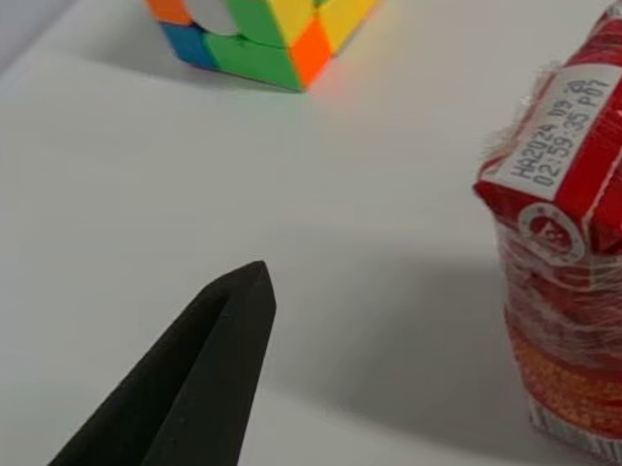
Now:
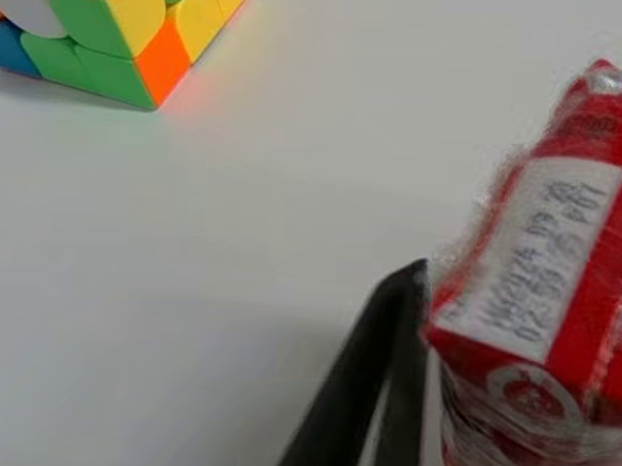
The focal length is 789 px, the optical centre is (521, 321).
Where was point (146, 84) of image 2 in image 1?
[297, 70]
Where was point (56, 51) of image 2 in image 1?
[230, 46]
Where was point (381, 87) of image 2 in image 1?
[487, 67]
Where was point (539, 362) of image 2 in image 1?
[550, 199]
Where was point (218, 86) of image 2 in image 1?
[355, 71]
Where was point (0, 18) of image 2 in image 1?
[190, 22]
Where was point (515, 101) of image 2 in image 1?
hidden
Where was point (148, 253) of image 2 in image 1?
[294, 202]
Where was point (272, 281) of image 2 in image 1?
[389, 223]
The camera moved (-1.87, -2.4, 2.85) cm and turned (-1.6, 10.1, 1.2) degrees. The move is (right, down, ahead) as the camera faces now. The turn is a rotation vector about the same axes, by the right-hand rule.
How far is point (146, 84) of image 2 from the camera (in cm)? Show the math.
In image 1: (297, 70)
Lens distortion: small
Without the rotation = (297, 70) rotated by (1.6, -10.1, -1.2) degrees = (128, 33)
Disparity in y = 33 − 84 = -51 px
Pixels from centre = 33 − 321 = -288 px
Depth = (focal length × move down − pixels from centre × move ahead) / disparity = (789 × (-2.4) − (-288) × 2.85) / (-51) = (-1893.6 − (-820.8)) / (-51) = -1072.8 / (-51) = 21.0 cm
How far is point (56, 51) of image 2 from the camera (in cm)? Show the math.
In image 1: (230, 46)
Lens distortion: small
Without the rotation = (230, 46) rotated by (1.6, -10.1, -1.2) degrees = (48, 4)
Disparity in y = 4 − 51 = -47 px
Pixels from centre = 4 − 321 = -317 px
Depth = (focal length × move down − pixels from centre × move ahead) / disparity = (789 × (-2.4) − (-317) × 2.85) / (-47) = (-1893.6 − (-903.45)) / (-47) = -990.15 / (-47) = 21.1 cm
